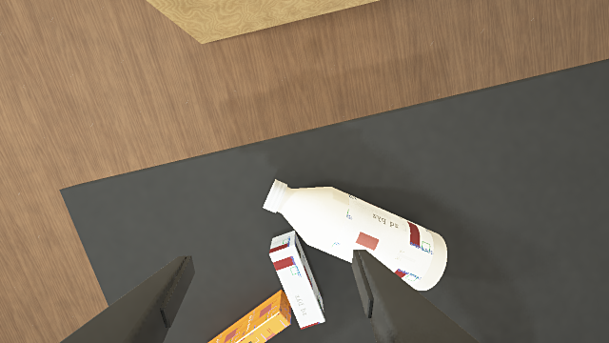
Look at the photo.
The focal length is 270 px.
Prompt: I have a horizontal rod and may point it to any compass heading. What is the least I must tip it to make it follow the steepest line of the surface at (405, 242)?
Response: 32 degrees

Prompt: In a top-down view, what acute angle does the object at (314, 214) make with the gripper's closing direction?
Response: 26 degrees

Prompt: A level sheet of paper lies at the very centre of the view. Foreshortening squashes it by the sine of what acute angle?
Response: 79 degrees

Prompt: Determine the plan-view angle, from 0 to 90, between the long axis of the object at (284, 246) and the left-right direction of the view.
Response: 70 degrees

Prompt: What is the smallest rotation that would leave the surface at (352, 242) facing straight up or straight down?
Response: 5 degrees

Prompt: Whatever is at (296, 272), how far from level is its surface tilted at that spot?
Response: 0 degrees

